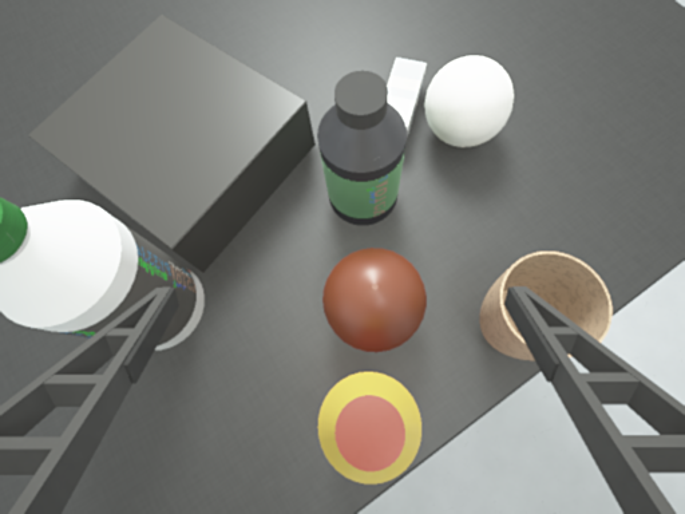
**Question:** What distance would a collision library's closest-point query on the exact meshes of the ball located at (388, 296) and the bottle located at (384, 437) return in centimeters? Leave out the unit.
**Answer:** 1.5

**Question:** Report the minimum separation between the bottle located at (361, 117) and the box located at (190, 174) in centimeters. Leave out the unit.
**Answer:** 3.3

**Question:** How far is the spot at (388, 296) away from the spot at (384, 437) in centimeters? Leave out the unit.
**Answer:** 8.7

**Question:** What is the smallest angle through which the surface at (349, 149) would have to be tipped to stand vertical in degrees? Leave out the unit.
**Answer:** 33

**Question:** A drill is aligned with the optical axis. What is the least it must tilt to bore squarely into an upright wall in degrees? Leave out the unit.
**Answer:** 71

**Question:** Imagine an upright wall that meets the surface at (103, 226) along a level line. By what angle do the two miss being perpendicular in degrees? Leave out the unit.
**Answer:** 57

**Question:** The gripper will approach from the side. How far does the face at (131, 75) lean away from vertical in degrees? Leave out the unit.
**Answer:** 90

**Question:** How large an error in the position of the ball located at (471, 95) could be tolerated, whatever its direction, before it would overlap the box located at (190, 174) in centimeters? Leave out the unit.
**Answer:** 9.2

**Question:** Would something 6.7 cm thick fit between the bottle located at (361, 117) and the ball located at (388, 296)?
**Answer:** no

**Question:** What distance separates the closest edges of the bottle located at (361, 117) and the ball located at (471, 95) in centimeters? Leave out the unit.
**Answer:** 4.2

